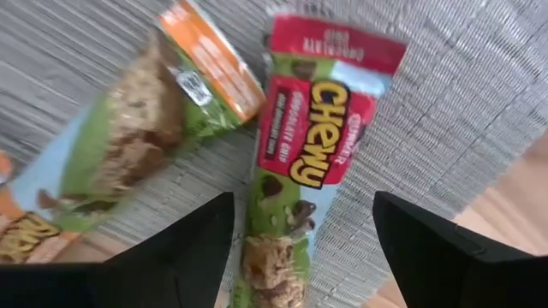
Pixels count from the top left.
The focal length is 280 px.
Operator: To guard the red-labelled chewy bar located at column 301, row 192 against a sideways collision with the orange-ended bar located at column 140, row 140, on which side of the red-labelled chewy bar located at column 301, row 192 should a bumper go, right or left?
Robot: left
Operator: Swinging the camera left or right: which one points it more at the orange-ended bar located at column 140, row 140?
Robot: left
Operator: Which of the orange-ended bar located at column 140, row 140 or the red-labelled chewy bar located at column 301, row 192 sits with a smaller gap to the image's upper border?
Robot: the orange-ended bar
